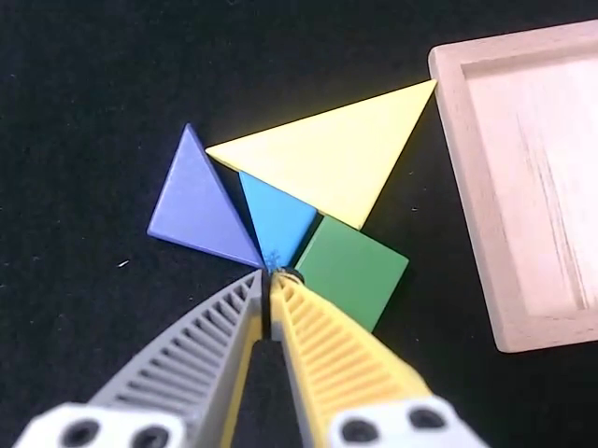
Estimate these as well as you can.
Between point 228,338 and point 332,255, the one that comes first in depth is point 228,338.
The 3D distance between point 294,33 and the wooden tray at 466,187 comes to 10.0 centimetres.
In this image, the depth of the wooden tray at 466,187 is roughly 16.2 centimetres.
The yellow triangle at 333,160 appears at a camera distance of 16.4 centimetres.
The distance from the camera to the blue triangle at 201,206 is 16.2 centimetres.
